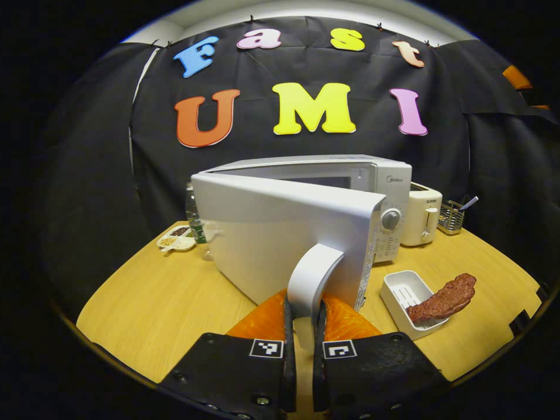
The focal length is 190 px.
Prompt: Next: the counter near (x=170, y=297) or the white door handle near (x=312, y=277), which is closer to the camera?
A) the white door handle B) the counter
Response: A

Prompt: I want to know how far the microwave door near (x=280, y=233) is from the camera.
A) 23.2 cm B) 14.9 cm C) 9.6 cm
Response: B

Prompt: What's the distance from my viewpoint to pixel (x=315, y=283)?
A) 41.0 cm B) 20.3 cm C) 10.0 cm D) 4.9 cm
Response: C

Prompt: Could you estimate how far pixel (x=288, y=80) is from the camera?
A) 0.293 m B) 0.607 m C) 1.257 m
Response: B

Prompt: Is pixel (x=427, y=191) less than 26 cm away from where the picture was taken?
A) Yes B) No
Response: B

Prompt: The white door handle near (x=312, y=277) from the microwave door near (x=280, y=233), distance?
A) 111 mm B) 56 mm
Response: B

